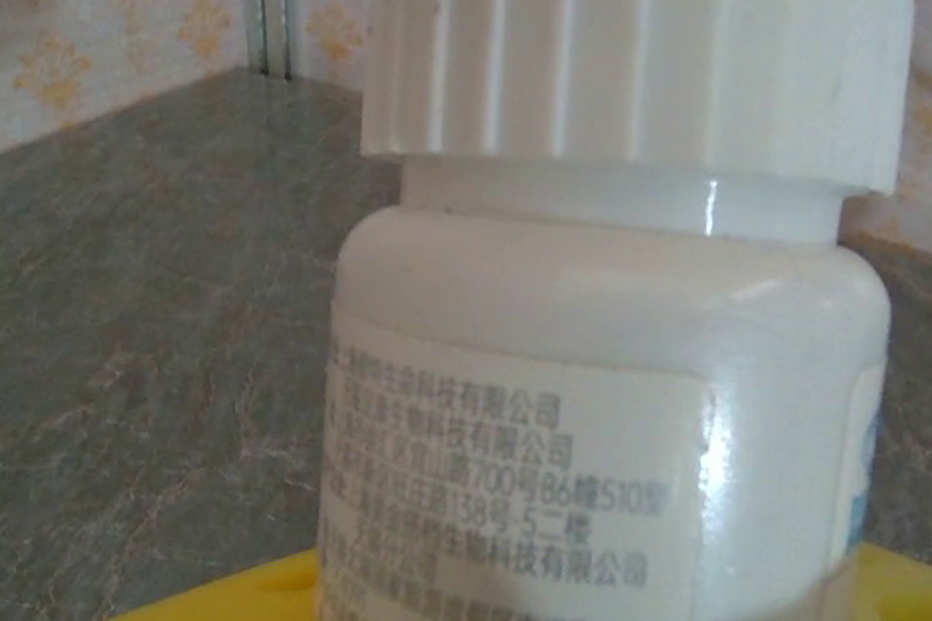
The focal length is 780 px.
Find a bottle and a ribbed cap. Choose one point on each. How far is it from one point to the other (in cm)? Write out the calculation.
Bottle: at (604, 376), depth ≈ 4.9 cm
Ribbed cap: at (719, 38), depth ≈ 4.8 cm
Gap in the image plane ≈ 2.2 cm
Depth gap = 4.9 − 4.8 = 0.1 cm
Distance = √(gap in the image plane² + depth gap²) = √(2.2² + 0.1²) = 2.2 cm
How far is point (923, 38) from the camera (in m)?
0.534
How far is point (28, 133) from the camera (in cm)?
51.5
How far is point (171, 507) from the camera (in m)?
0.290
